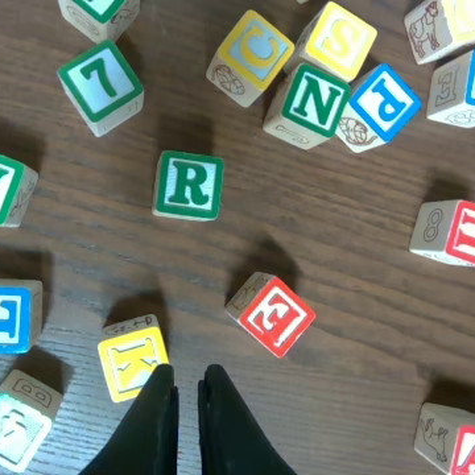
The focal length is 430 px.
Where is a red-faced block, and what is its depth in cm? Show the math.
Position in the image: (265, 308)
Endpoints: (251, 335), (289, 289)
Apparent size = sqrt((289 - 251)^2 + (335 - 289)^2) = 60 px
Real size: about 2.9 cm
Depth = focal length * real size / apparent size = 430 * 2.9 / 60 = 20.8 cm
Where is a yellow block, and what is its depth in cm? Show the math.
Position in the image: (133, 351)
Endpoints: (105, 373), (167, 354)
Apparent size = sqrt((167 - 105)^2 + (373 - 354)^2) = 65 px
Real size: about 3.0 cm
Depth = focal length * real size / apparent size = 430 * 3.0 / 65 = 19.8 cm
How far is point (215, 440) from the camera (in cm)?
6.6
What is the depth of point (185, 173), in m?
0.20
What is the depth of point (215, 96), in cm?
23.4
